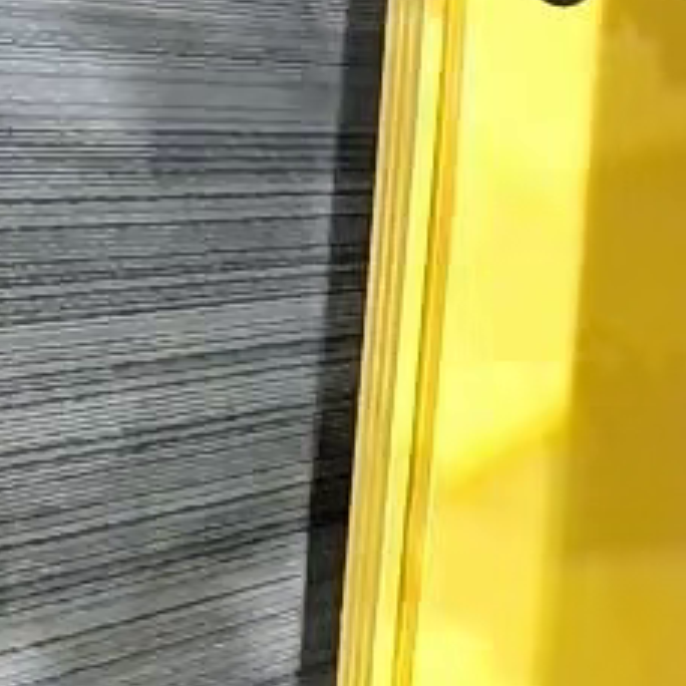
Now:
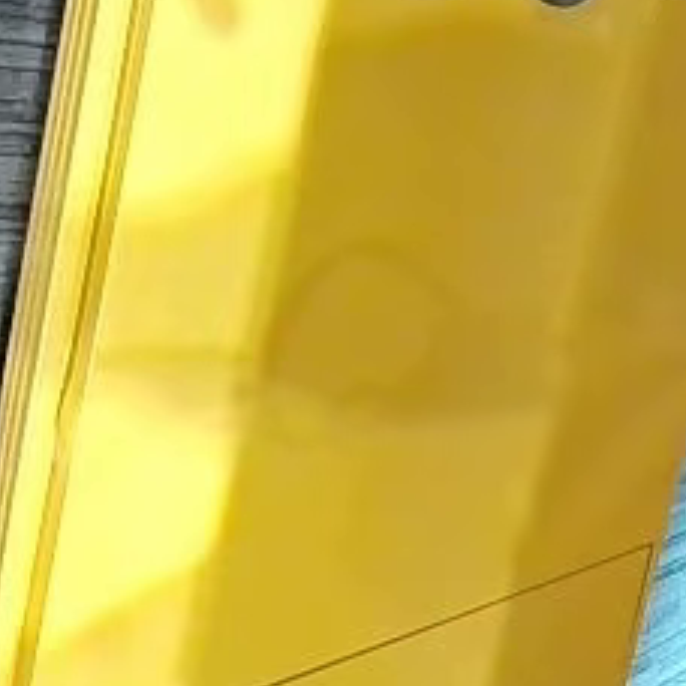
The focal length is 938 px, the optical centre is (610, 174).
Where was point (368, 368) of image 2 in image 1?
[663, 463]
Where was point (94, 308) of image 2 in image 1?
[431, 429]
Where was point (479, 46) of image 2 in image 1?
out of view
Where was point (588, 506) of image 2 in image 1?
out of view
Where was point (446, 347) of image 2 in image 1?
out of view
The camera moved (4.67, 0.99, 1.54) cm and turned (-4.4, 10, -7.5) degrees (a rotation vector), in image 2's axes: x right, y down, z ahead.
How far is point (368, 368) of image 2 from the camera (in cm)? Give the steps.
Match in image 1: (663, 463)
Lens distortion: small
Without the rotation = (663, 463) rotated by (4.4, -10, 7.5) degrees = (466, 382)
Parallax in x = 466 − 368 = 98 px
Pixels from centre = 466 − 610 = -144 px
Depth = (focal length × move right − pixels from centre × move ahead) / parallax = (938 × 4.67 − (-144) × 1.54) / 98 = (4380.46 − (-221.76)) / 98 = 4602.22 / 98 = 47.0 cm
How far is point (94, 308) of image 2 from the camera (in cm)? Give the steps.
Match in image 1: (431, 429)
Lens distortion: small
Without the rotation = (431, 429) rotated by (4.4, -10, 7.5) degrees = (230, 327)
Parallax in x = 230 − 94 = 136 px
Pixels from centre = 230 − 610 = -380 px
Depth = (focal length × move right − pixels from centre × move ahead) / parallax = (938 × 4.67 − (-380) × 1.54) / 136 = (4380.46 − (-585.2)) / 136 = 4965.66 / 136 = 36.5 cm
